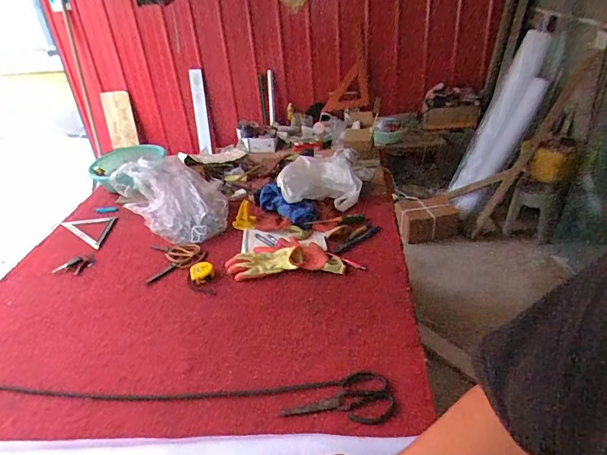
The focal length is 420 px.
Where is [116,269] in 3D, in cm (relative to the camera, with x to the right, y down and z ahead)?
(-57.8, 13.1, 130.6)

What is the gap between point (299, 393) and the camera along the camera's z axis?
0.88 meters

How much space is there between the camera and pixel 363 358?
3.049ft

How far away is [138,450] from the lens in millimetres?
742

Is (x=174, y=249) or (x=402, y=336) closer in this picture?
(x=402, y=336)

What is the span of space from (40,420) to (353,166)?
1203 mm

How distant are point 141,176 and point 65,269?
1.325 feet

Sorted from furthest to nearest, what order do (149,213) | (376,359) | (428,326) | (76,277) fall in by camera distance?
(428,326), (149,213), (76,277), (376,359)

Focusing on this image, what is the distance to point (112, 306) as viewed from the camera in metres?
1.15

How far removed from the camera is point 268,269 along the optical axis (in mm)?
1226

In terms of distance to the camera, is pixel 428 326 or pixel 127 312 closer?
pixel 127 312

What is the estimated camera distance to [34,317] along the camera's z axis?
3.798ft

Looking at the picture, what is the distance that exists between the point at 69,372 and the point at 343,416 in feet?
2.05

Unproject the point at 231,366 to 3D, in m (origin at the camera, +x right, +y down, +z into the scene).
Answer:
(-0.163, 0.314, 0.953)

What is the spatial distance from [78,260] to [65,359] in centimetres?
40.2

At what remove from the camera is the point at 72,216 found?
5.408 ft

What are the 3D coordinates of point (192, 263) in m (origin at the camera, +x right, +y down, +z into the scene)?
(-0.338, 0.111, 1.285)

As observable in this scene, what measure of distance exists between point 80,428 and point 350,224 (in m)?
0.92

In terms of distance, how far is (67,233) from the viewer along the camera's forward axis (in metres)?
1.51

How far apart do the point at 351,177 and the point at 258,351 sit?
2.631 ft

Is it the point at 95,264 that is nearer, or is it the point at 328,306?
the point at 328,306

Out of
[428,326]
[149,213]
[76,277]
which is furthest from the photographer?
[428,326]

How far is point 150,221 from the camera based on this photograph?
4.675 feet
